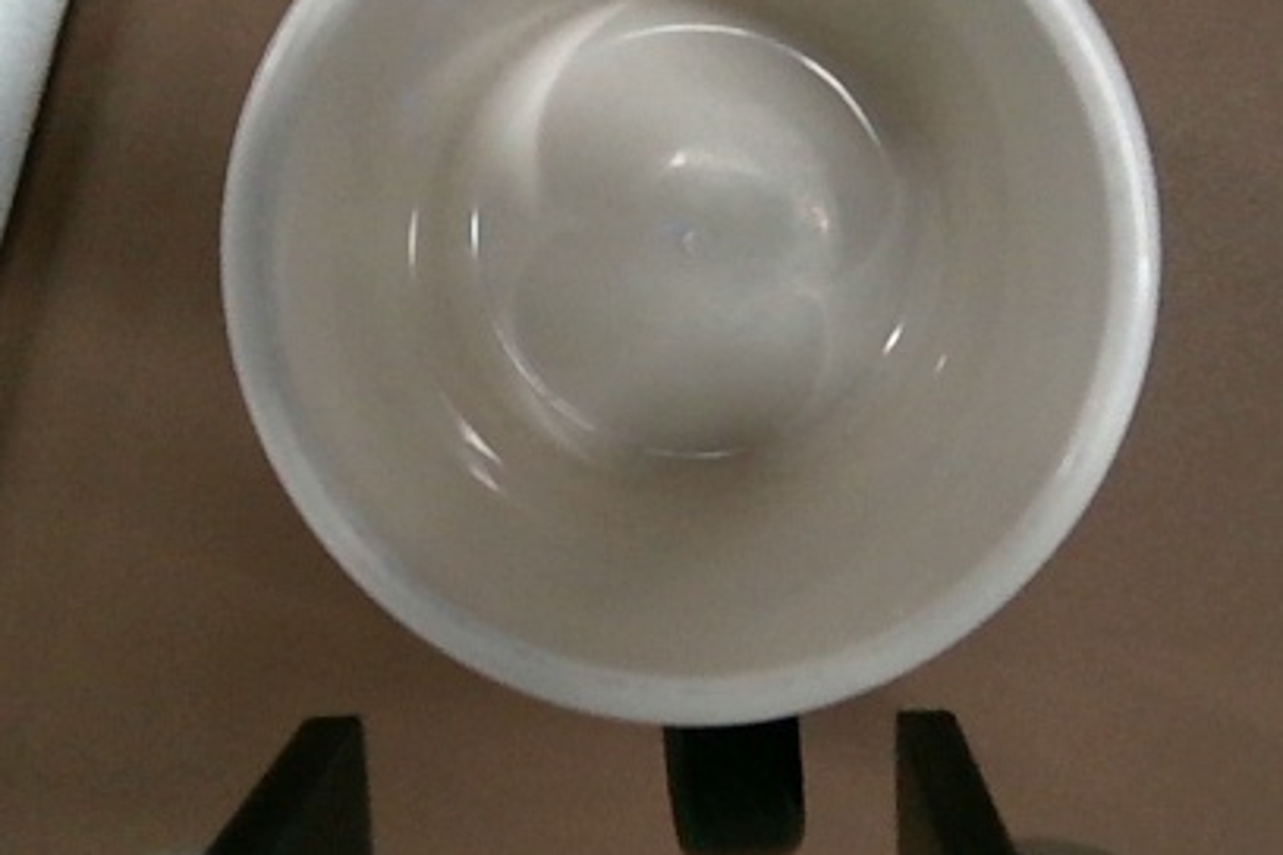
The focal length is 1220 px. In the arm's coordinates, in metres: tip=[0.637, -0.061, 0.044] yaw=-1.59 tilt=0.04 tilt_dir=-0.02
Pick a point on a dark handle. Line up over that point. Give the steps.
Dark handle: pixel (737, 777)
Where the gripper would land: (647, 630)
Gap right in the image: about 0.014 m
Gap up in the image: about -0.021 m
Image right, in the arm's axes = (cos(yaw), sin(yaw)) = (cos(-1.59), sin(-1.59)) = (-0.019, -1.000)
Image up, in the arm's axes = (-sin(yaw), cos(yaw)) = (1.000, -0.019)
Move = gap right * image right + gap up * image up = 0.014 * (-0.019, -1.000) + (-0.021) * (1.000, -0.019) = (-0.021, -0.014) m
Goal = tip + move = (0.637, -0.061) + (-0.021, -0.014) = (0.616, -0.075) m
Distance to move = sqrt((-0.021)^2 + (-0.014)^2) = 0.025 m
Lined up before moving (within 0.02 m)? 0.025 >= 0.02, so no
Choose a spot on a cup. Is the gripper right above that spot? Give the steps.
Cup: pixel (693, 215)
Where the gripper would land: (647, 630)
Gap right in the image: about 0.009 m
Gap up in the image: about 0.072 m
Image right, in the arm's axes = (cos(yaw), sin(yaw)) = (cos(-1.59), sin(-1.59)) = (-0.019, -1.000)
Image up, in the arm's axes = (-sin(yaw), cos(yaw)) = (1.000, -0.019)
Move = gap right * image right + gap up * image up = 0.009 * (-0.019, -1.000) + 0.072 * (1.000, -0.019) = (0.072, -0.010) m
Goal = tip + move = (0.637, -0.061) + (0.072, -0.010) = (0.709, -0.071) m
Distance to move = sqrt(0.072^2 + (-0.010)^2) = 0.073 m
Lined up (within 0.02 m)? 0.073 >= 0.02, so no
